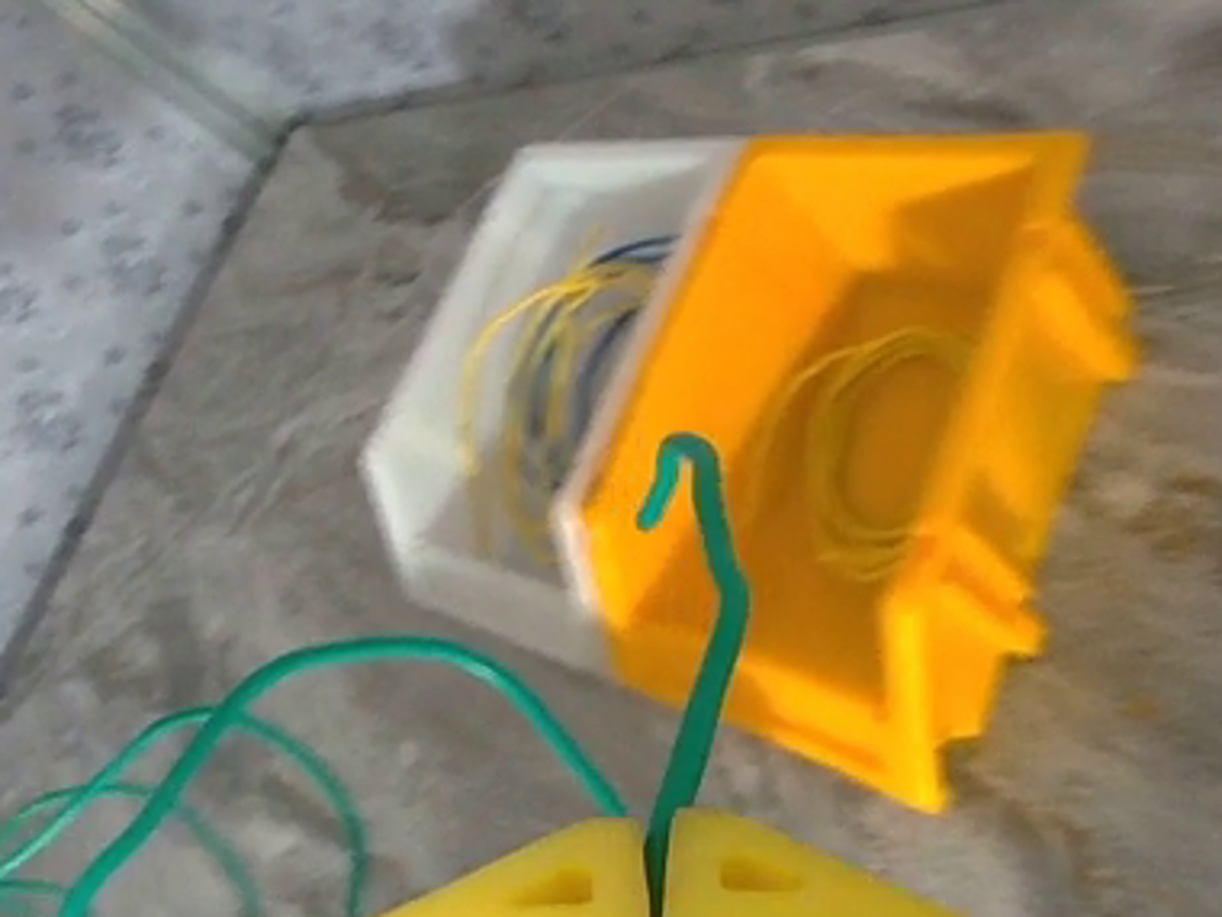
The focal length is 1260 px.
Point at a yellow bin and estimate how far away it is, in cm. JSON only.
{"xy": [847, 242], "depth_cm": 44.1}
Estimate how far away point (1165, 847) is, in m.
0.317
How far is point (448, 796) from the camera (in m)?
0.477
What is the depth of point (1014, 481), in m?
0.345
